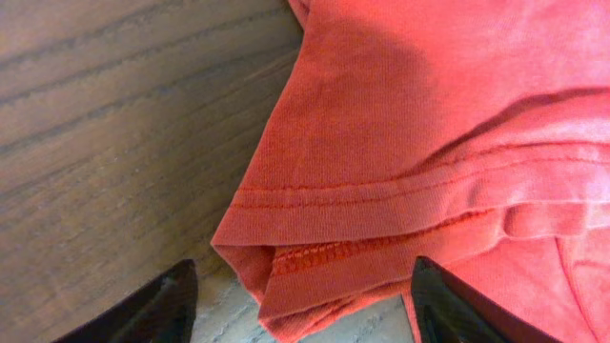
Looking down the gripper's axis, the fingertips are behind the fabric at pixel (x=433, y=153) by 26 mm.
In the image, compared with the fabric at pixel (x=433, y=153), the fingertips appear lower.
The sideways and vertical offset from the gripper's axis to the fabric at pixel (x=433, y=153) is 44 mm right and 33 mm up.
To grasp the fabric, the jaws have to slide right.
